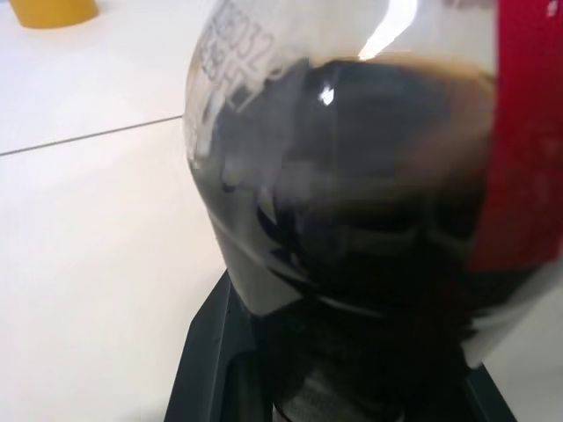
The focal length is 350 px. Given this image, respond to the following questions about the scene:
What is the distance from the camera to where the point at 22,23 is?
0.37m

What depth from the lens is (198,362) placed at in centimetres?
6.3

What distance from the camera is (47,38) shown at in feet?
1.12

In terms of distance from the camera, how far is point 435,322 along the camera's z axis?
7.8 cm

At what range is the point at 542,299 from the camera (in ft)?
0.45

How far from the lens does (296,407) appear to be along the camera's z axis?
0.230ft

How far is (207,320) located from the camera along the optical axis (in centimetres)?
7.6

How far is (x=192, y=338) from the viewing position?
77 millimetres
